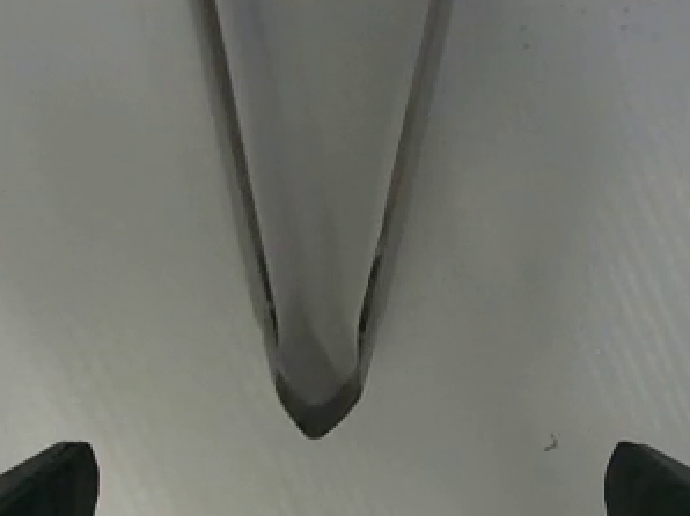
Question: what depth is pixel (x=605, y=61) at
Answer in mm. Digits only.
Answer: 230

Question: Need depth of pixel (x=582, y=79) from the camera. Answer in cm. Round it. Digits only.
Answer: 23

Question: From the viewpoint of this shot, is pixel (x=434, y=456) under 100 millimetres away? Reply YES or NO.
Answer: NO.

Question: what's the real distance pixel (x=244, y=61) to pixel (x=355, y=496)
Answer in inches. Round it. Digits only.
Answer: 5

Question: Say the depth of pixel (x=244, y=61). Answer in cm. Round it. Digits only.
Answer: 23

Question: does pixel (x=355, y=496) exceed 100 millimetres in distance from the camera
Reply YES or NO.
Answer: YES.

